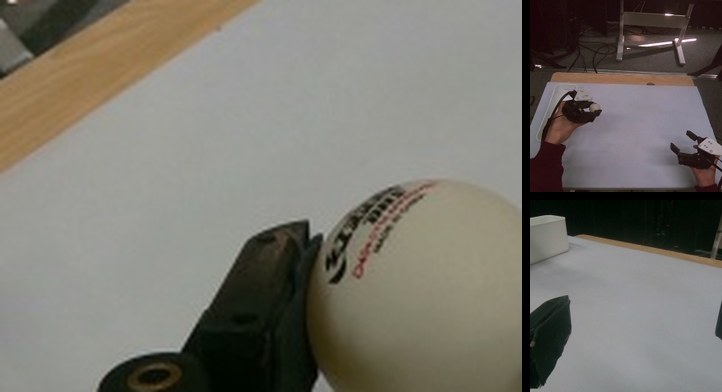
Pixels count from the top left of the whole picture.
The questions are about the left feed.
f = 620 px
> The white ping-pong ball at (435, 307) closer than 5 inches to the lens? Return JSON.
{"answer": true}
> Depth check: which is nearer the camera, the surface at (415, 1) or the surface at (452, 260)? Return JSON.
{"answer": "surface at (452, 260)"}
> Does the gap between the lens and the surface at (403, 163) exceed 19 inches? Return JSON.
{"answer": false}
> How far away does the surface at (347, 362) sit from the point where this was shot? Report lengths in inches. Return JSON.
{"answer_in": 3.0}
